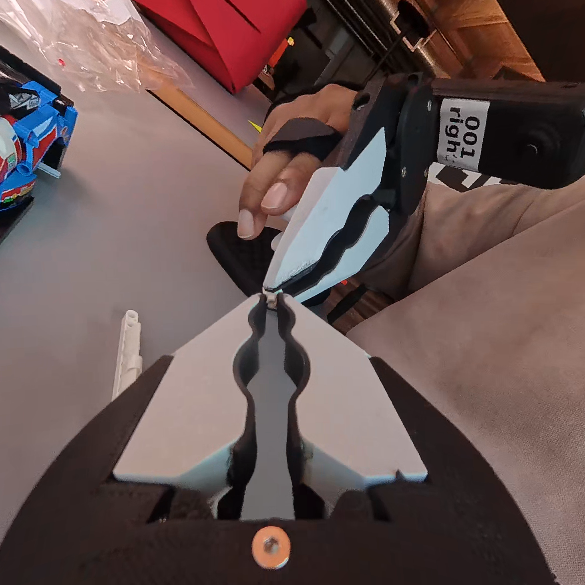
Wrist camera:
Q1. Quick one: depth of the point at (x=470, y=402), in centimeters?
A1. 22.3 cm

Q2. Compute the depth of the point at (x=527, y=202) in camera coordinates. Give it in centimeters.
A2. 34.7 cm

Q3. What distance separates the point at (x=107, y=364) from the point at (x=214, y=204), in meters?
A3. 0.297 m

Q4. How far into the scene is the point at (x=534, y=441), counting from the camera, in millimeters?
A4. 189 mm

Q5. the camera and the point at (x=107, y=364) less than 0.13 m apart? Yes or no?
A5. No

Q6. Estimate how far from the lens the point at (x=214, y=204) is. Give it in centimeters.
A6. 42.7 cm

